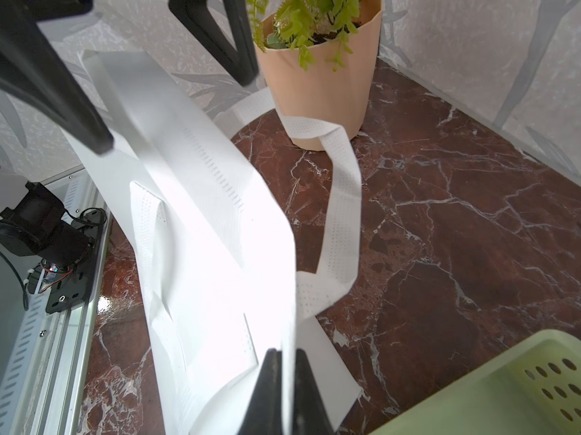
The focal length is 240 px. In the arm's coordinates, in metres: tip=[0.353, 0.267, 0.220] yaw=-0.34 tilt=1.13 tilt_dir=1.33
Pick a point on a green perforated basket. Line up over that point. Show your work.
Green perforated basket: at (547, 388)
Going straight down, the gripper lands at: (286, 358)
Gap right in the picture ≈ 0.187 m
Gap up in the picture ≈ 0.003 m
Picture right, in the arm's axes = (cos(yaw), sin(yaw)) = (cos(-0.34), sin(-0.34)) = (0.943, -0.333)
Picture up, in the arm's axes = (-sin(yaw), cos(yaw)) = (0.333, 0.943)
Move = gap right × picture right + gap up × picture up = 0.187 × (0.943, -0.333) + 0.003 × (0.333, 0.943) = (0.177, -0.059) m
Target = tip + move = (0.353, 0.267) + (0.177, -0.059) = (0.530, 0.208) m
Length of the move = √(0.177² + (-0.059)²) = 0.187 m
Lined up to begin with (within 0.02 m)? 0.187 ≥ 0.02, so no
